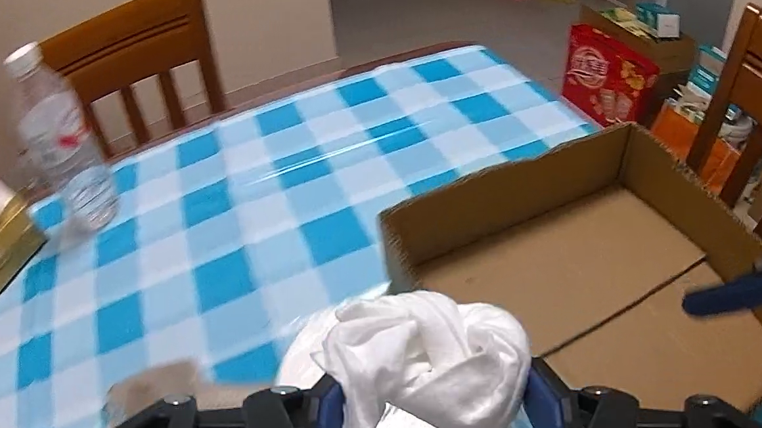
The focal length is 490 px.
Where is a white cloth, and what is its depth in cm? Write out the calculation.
Location: (439, 360)
Opposite edges: (419, 418), (424, 292)
Span in pixels = √((424 − 419)² + (418 − 292)²) = 126 px
Actual span ≈ 3.5 cm
Distance from the camera = focal length × actual span ÷ span in pixels = 490 × 3.5 ÷ 126 = 13.6 cm
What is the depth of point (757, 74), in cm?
56.4
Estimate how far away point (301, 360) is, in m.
0.239
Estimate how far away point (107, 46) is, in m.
0.658
